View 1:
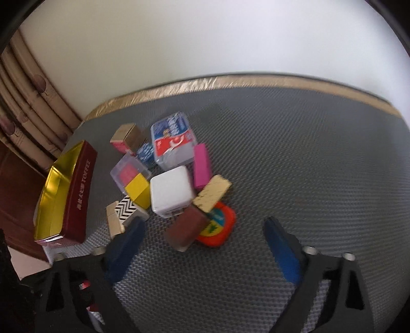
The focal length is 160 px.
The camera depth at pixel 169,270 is 150 millimetres.
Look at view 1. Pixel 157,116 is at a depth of 308 millimetres.
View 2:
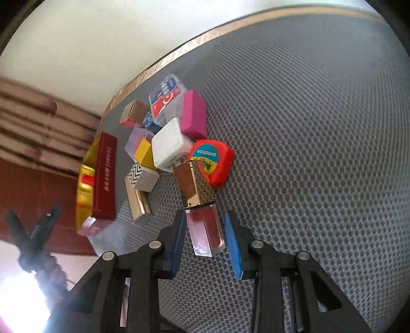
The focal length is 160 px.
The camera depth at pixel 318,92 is 116 millimetres.
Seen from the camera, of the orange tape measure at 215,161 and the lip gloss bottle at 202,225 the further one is the orange tape measure.
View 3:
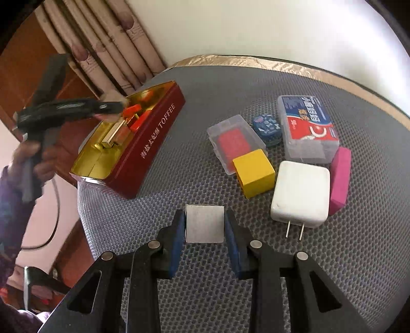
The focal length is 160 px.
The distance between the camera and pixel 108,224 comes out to 193 millimetres.
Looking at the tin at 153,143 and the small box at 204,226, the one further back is the tin.
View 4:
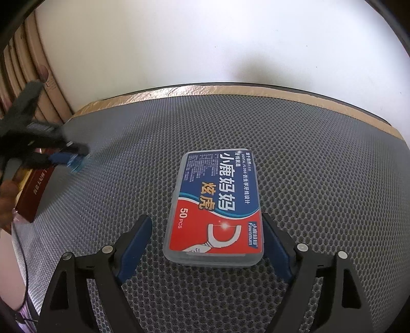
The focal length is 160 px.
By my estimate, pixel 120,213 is 167 millimetres from the camera.
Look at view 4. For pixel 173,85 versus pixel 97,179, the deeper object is pixel 173,85.
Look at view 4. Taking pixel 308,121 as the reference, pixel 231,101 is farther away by 67 millimetres.
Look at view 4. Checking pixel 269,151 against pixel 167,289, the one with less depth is pixel 167,289.
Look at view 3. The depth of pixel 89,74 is 522 millimetres.
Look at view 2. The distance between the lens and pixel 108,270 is 50 millimetres.
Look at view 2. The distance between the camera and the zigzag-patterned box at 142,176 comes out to 216 millimetres.
